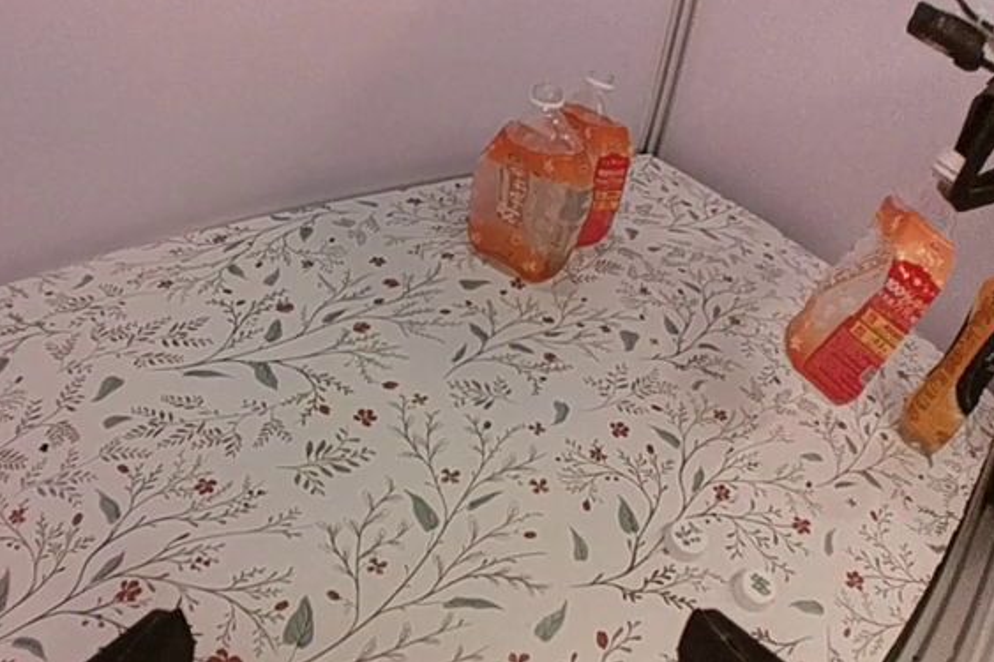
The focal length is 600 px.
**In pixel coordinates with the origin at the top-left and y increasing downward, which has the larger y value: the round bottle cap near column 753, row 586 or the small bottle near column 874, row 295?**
the round bottle cap

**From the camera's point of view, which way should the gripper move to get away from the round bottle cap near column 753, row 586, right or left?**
left

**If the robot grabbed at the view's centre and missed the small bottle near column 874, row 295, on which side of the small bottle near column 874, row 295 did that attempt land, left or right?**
left

